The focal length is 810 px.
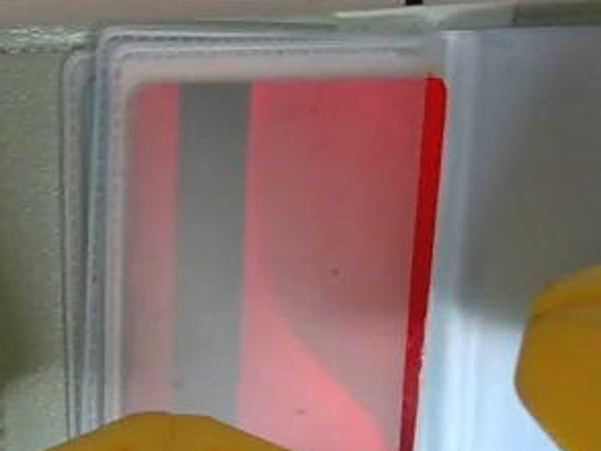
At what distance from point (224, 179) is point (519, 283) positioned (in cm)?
6.9

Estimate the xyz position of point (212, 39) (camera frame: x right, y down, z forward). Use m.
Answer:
(-0.012, -0.026, 0.113)

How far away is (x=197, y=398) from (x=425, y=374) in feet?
0.150

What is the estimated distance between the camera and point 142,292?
0.113 m

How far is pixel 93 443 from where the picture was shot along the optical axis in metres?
0.082

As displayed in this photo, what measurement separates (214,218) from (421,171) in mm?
39

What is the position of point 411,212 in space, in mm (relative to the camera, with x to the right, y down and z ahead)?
(18, -2, 138)

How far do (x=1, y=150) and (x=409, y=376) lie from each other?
81 mm

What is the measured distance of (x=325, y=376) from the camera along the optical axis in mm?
135

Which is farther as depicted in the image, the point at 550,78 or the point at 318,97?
the point at 550,78

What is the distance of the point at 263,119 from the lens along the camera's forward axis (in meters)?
0.117

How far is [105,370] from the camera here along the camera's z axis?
11.2 centimetres

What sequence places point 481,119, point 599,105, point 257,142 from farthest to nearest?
1. point 599,105
2. point 481,119
3. point 257,142

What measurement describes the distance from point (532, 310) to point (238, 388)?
0.157 ft

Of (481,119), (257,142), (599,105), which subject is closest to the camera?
(257,142)

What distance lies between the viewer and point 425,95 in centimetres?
13.4

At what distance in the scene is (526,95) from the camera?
14.8cm

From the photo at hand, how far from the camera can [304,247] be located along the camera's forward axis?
0.413ft

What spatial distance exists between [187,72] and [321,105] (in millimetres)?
22

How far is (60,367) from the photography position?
109mm

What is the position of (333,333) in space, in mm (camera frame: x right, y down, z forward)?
(5, 17, 133)
